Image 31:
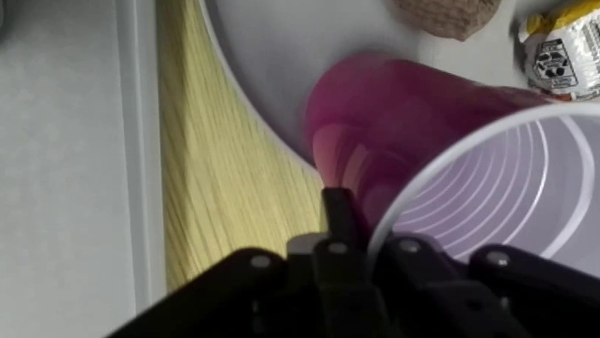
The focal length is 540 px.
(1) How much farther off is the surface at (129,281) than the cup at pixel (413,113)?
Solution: 12.6 centimeters
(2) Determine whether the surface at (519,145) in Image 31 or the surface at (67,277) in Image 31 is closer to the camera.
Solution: the surface at (519,145) in Image 31
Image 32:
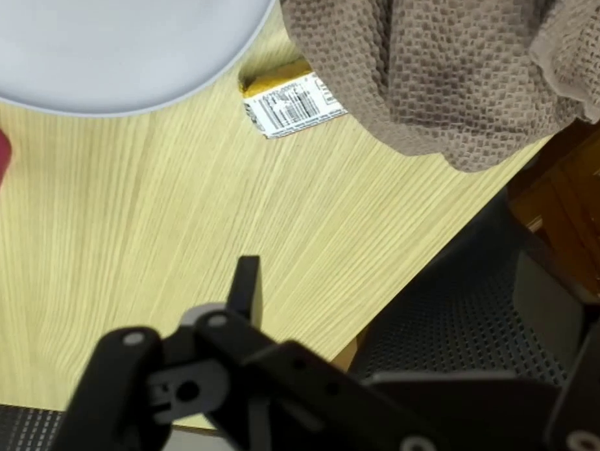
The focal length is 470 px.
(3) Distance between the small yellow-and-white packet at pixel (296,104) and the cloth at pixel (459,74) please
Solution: 10.5 centimeters
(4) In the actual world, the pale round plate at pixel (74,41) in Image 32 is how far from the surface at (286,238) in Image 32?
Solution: 23.1 centimeters
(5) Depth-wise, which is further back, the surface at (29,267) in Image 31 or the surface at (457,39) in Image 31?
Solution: the surface at (29,267) in Image 31
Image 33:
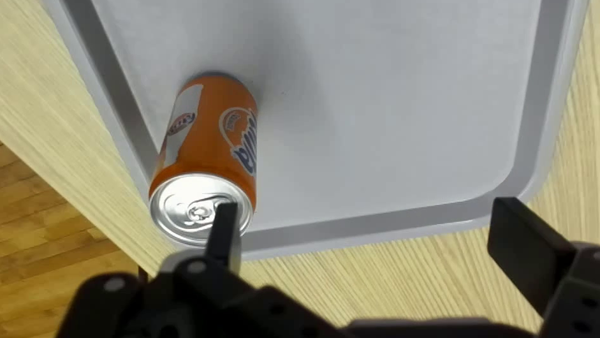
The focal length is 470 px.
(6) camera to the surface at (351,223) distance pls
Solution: 39.6 centimeters
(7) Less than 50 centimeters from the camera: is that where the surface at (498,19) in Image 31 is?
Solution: yep
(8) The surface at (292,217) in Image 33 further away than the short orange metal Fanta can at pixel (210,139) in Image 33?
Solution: yep
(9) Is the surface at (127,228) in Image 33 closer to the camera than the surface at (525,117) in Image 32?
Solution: nope
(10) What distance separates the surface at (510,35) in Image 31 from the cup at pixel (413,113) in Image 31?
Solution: 11.7 centimeters
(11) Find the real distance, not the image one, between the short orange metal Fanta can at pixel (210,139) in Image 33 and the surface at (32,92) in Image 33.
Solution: 15.2 centimeters
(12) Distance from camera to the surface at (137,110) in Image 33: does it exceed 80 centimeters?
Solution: nope
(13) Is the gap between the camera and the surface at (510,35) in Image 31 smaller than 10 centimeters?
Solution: nope
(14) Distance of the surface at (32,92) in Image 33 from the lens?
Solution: 30.7 centimeters
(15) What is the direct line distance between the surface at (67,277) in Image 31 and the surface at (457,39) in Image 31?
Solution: 22.5 centimeters
